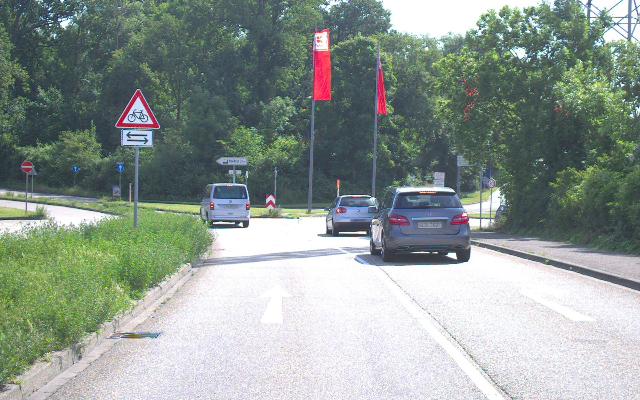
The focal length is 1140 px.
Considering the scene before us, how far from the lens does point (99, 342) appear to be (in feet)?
33.4

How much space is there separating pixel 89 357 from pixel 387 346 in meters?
3.27

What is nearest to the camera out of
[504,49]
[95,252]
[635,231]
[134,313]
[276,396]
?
[276,396]

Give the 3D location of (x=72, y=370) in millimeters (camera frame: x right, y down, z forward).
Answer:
(-1968, 1386, 9155)

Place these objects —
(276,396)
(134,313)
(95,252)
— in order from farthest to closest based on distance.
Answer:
(95,252) > (134,313) > (276,396)

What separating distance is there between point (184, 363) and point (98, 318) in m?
0.93

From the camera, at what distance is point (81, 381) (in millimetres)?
9498

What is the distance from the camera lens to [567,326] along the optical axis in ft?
43.3

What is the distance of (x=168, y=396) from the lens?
8918 mm

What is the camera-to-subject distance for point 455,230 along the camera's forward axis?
22.1 m

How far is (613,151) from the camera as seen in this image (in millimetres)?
35358

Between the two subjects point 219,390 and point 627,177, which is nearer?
point 219,390

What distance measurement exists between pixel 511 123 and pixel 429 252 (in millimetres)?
20320

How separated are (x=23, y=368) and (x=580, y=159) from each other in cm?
3119

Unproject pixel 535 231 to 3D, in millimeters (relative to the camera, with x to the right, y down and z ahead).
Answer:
(7361, 1194, 38585)

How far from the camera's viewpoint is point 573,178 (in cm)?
3318

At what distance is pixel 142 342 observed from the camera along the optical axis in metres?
12.1

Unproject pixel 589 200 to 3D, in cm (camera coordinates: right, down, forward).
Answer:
(716, 13, 3014)

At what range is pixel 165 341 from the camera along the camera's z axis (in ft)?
39.3

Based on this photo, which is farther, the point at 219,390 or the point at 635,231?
the point at 635,231

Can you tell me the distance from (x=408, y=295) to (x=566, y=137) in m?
21.9

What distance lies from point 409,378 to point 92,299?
4040 mm

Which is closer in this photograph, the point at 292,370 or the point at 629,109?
the point at 292,370
